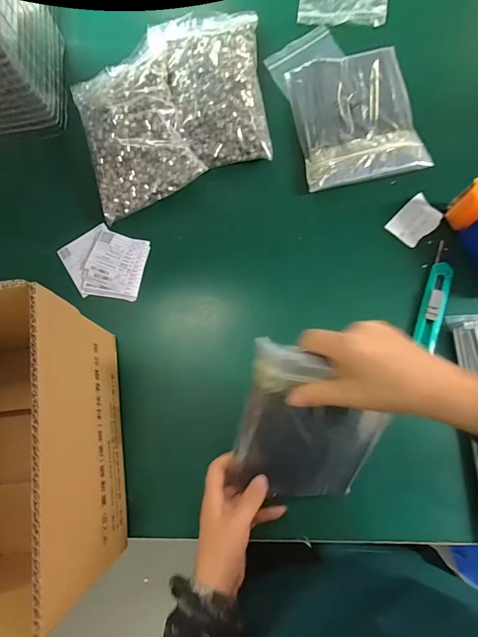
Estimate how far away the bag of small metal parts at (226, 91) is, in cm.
48.3
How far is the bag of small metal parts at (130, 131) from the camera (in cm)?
48.3
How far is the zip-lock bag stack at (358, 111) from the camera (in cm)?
47.0
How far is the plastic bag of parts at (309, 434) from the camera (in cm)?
34.1
